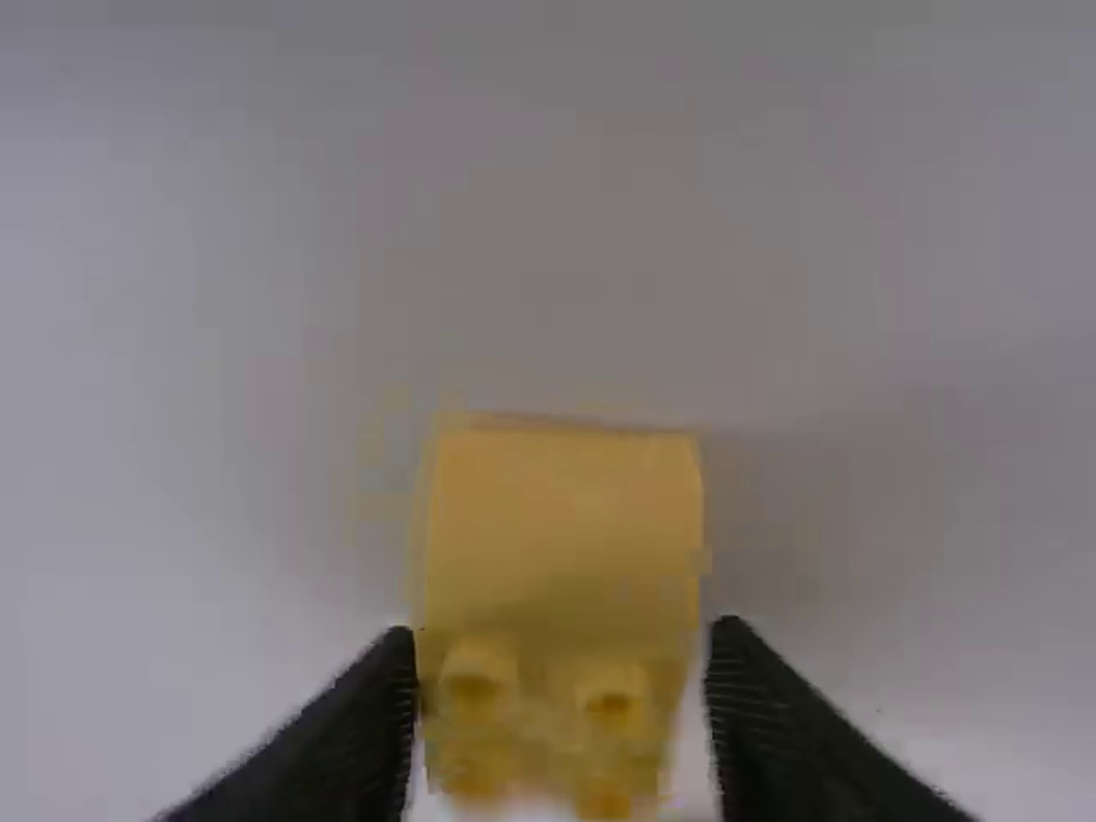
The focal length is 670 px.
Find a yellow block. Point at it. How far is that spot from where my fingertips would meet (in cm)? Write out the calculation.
Where the fingertips would meet: pixel (566, 660), depth: about 9.5 cm
Yellow block: pixel (564, 531), depth: about 7.7 cm
Ahead = object depth - fingertip depth = 7.7 - 9.5 = -1.8 cm
Right of the fingertips: about 0.0 cm
Down from the fingertips: about -2.1 cm
Straight-line distance = sqrt(ahead^2 + right^2 + down^2) = sqrt((-1.8)^2 + 0.0^2 + (-2.1)^2) = 2.8 cm
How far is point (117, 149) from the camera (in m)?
0.07
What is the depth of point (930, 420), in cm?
8.1
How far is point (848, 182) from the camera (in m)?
0.07
